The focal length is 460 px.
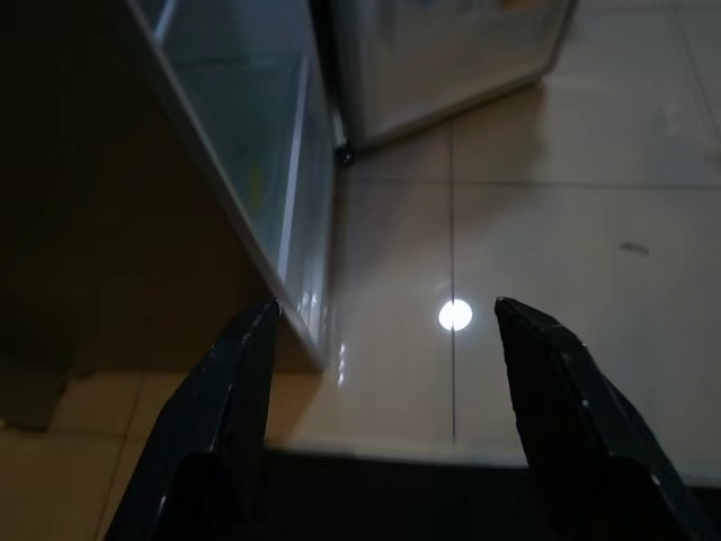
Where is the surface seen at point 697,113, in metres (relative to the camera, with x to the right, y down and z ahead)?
(0.746, -0.350, 1.023)

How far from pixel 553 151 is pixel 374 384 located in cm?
63.4

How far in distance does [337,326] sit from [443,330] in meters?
0.19

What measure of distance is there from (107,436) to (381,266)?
57.8 centimetres

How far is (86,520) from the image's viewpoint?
74.6 centimetres

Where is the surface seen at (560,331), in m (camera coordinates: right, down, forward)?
(0.038, 0.012, 0.089)

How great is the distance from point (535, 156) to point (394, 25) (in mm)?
454

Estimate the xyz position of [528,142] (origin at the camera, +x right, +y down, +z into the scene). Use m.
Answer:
(0.363, -0.281, 1.013)

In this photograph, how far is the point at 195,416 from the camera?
69mm

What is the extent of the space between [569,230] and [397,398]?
475mm

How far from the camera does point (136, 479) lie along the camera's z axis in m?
0.06

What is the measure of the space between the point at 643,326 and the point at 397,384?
456 mm

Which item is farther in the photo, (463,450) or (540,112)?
(540,112)

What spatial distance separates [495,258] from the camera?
35.11 inches

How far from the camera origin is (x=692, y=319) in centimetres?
82.3

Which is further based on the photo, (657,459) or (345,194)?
(345,194)

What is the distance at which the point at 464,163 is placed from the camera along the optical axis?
3.265ft

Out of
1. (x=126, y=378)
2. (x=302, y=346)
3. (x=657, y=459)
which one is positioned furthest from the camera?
(x=126, y=378)

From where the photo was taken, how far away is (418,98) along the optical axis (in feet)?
2.94

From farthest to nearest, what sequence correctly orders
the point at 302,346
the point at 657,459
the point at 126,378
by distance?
the point at 126,378, the point at 302,346, the point at 657,459

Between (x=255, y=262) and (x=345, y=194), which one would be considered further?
(x=345, y=194)

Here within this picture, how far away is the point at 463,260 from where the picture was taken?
2.932ft

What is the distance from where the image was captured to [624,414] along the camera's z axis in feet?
0.23
